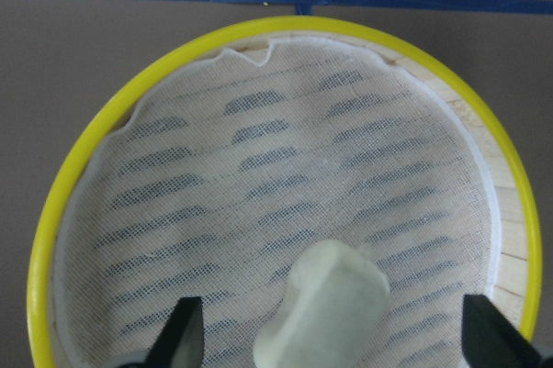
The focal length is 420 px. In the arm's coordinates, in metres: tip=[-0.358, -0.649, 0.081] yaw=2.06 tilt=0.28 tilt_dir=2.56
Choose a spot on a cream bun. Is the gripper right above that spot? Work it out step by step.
Cream bun: pixel (321, 297)
Spot straight below the gripper: (297, 273)
Offset right in the image ≈ 0.010 m
Offset up in the image ≈ -0.011 m
Image right, in the arm's axes = (cos(yaw), sin(yaw)) = (cos(2.06), sin(2.06)) = (-0.470, 0.883)
Image up, in the arm's axes = (-sin(yaw), cos(yaw)) = (-0.883, -0.470)
Move = offset right × image right + offset up × image up = 0.010 × (-0.470, 0.883) + (-0.011) × (-0.883, -0.470) = (0.005, 0.014) m
Target = tip + move = (-0.358, -0.649) + (0.005, 0.014) = (-0.353, -0.635) m
Length of the move = √(0.005² + 0.014²) = 0.015 m
Lined up (within 0.02 m)? 0.015 < 0.02, so yes
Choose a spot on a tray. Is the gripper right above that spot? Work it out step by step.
Tray: pixel (294, 23)
Spot straight below the gripper: (297, 273)
Offset right in the image ≈ -0.007 m
Offset up in the image ≈ 0.114 m
Image right, in the arm's axes = (cos(yaw), sin(yaw)) = (cos(2.06), sin(2.06)) = (-0.470, 0.883)
Image up, in the arm's axes = (-sin(yaw), cos(yaw)) = (-0.883, -0.470)
Move = offset right × image right + offset up × image up = -0.007 × (-0.470, 0.883) + 0.114 × (-0.883, -0.470) = (-0.097, -0.060) m
Target = tip + move = (-0.358, -0.649) + (-0.097, -0.060) = (-0.455, -0.709) m
Length of the move = √((-0.097)² + (-0.060)²) = 0.114 m
Lined up (within 0.02 m)? 0.114 ≥ 0.02, so no
